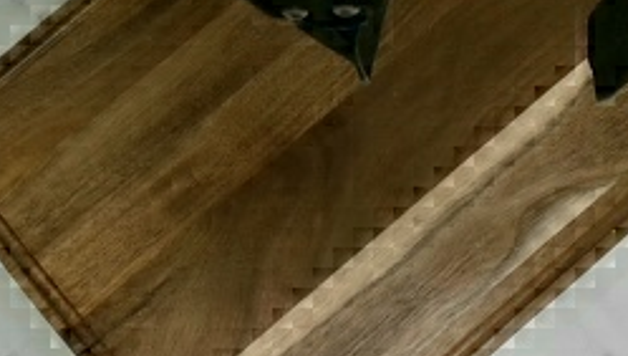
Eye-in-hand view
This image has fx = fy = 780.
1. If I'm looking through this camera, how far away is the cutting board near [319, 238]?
0.438m
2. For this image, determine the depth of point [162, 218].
0.444m
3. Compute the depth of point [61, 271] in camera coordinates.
0.443m
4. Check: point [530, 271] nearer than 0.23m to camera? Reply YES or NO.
NO
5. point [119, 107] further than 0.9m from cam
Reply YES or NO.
NO
